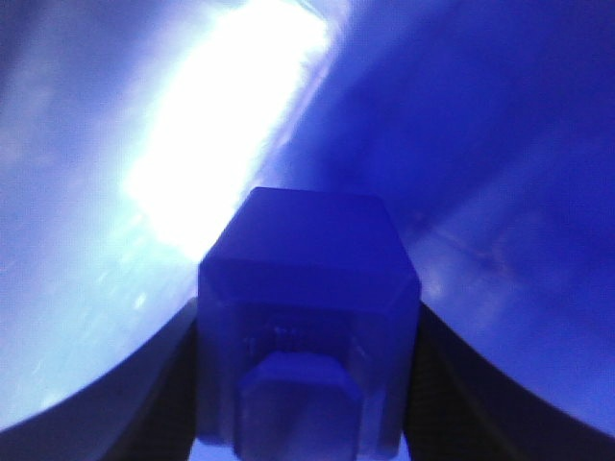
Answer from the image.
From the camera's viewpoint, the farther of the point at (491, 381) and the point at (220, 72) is the point at (220, 72).
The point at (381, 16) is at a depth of 16.6 centimeters.
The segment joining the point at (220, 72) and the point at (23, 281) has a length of 11.9 centimeters.
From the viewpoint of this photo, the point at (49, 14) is 17.6 centimeters away.
